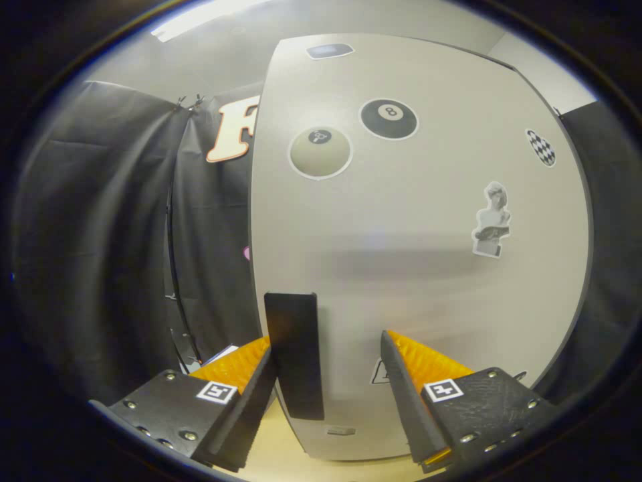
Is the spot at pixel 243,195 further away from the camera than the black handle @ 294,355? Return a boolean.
true
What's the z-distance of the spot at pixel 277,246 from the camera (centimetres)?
14.2 centimetres
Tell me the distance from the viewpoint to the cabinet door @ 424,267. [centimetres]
13.4 centimetres
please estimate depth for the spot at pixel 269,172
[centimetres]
14.2 centimetres
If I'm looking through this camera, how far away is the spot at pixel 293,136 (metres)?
0.141 metres
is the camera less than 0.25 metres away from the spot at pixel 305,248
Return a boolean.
true
